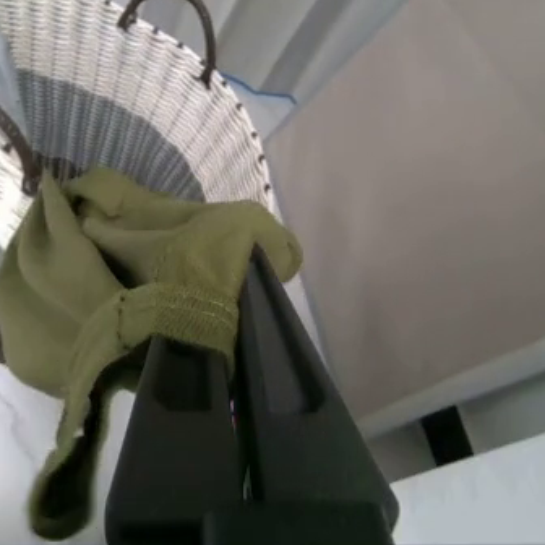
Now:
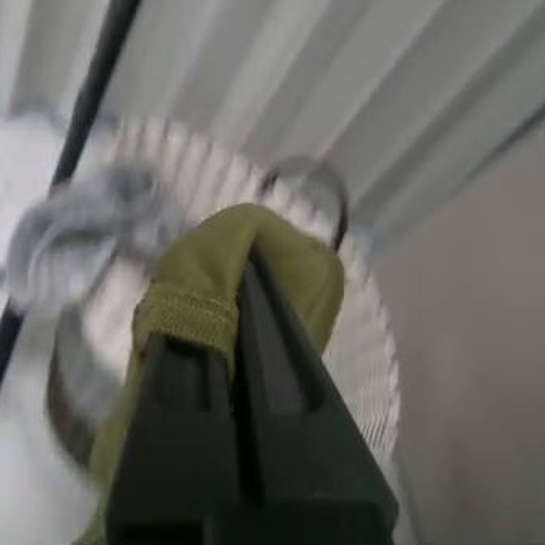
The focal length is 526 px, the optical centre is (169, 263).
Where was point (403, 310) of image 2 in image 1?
[315, 171]
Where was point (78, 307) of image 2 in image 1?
out of view
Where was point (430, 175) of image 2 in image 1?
[341, 31]
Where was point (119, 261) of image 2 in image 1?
out of view
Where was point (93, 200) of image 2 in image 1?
out of view
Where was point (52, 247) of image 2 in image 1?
out of view
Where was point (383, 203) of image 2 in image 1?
[297, 67]
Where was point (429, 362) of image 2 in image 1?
[339, 217]
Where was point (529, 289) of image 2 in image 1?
[429, 130]
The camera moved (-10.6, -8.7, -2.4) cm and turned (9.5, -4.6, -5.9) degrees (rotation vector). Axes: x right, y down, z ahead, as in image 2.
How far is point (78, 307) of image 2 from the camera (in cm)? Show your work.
Match in image 1: out of view, so can't triangulate
Depth ≈ 60.6 cm
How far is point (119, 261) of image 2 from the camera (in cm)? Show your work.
Match in image 1: out of view, so can't triangulate
Depth ≈ 55.4 cm
